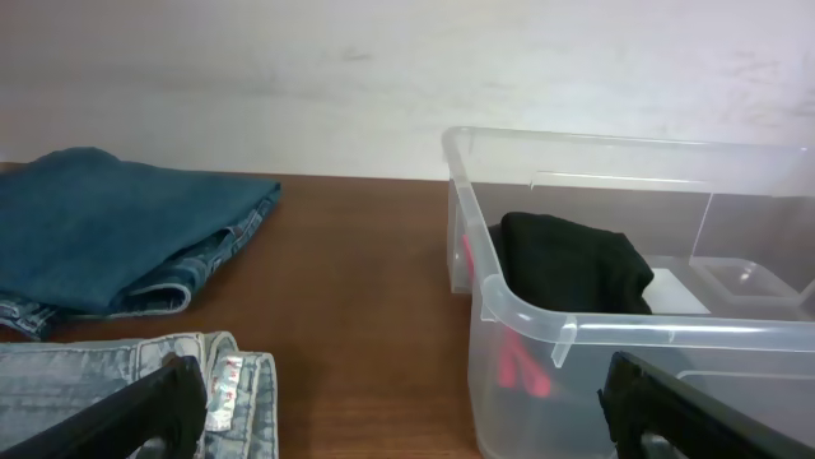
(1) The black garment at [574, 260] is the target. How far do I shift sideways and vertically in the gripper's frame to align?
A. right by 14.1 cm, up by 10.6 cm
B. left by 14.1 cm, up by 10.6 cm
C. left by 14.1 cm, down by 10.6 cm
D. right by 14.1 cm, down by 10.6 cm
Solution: D.
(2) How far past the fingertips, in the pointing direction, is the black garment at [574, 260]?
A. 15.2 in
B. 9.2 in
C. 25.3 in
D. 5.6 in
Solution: B.
